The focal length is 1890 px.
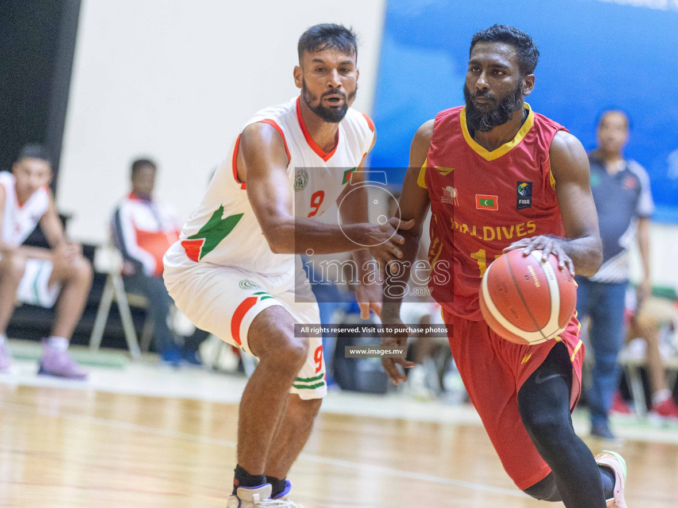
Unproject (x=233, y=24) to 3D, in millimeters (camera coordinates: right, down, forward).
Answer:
(-1161, -2524, 20880)

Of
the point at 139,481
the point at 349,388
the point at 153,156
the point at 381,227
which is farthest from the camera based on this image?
the point at 153,156

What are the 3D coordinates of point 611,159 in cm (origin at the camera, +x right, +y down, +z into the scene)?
(182, -63, 1261)

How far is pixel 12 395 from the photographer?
10.9m

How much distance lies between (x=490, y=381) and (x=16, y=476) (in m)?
2.03

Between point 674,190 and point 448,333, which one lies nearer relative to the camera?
point 448,333

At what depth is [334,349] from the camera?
16656 millimetres

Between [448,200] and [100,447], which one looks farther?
[100,447]

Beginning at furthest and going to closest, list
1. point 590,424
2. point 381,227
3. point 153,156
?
point 153,156 → point 590,424 → point 381,227

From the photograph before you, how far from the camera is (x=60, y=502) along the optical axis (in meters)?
6.13

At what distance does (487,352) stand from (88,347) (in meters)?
13.0

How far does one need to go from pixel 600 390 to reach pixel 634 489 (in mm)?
3339

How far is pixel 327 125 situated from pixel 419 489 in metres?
2.69

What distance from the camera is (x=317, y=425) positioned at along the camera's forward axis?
12.1m

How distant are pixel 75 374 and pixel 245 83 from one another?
27.8ft

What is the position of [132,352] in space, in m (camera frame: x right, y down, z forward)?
(-1.92, 0.92, 17.60)

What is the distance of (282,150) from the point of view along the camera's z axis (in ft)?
19.0

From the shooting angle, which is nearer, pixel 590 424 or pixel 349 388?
pixel 590 424

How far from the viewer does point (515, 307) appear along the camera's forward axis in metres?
4.89

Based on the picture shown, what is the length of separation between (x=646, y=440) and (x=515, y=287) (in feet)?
31.3

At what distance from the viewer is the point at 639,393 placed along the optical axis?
17602 millimetres

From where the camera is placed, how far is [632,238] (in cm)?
1463

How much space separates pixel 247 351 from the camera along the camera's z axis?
18.6 feet
